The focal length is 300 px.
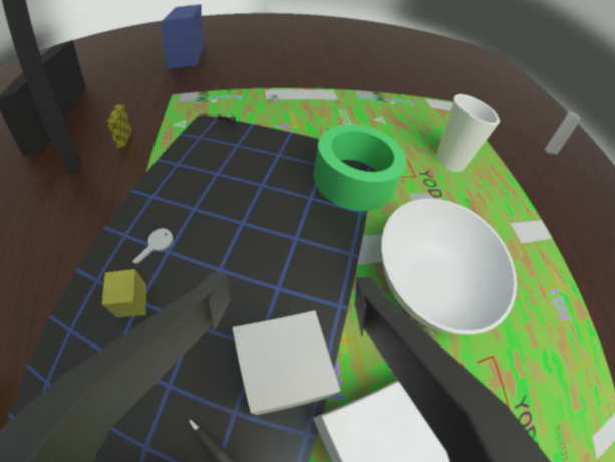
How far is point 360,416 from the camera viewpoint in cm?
17.5

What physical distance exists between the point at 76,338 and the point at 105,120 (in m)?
2.108

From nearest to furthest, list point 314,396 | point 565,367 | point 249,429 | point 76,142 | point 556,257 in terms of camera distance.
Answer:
1. point 314,396
2. point 249,429
3. point 565,367
4. point 556,257
5. point 76,142

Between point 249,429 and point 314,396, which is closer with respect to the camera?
point 314,396

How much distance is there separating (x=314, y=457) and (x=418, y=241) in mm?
240

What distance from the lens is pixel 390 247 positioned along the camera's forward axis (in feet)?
0.960

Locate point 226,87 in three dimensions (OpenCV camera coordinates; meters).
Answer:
(-0.603, -1.053, 2.023)

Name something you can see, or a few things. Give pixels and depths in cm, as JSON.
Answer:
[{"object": "bolt", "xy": [231, 120], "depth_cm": 41.7}, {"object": "box", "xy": [380, 434], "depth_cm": 16.7}, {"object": "cup", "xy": [465, 132], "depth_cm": 36.1}, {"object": "key", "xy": [156, 243], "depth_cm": 28.9}, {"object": "bowl", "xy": [447, 267], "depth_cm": 31.2}, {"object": "cube", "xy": [284, 363], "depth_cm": 18.5}]

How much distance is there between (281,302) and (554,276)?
37.2cm

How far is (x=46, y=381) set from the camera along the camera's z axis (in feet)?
0.617

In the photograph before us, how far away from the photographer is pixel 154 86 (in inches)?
78.71

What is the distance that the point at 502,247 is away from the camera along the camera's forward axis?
277mm

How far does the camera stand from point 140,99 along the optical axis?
1878 millimetres

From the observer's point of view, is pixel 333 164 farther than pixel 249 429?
Yes

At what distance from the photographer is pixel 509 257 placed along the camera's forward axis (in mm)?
268

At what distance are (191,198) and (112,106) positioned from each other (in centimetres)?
217.0

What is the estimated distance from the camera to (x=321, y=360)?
18.9 centimetres

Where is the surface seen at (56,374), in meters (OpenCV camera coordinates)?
(-0.236, 0.134, 0.195)
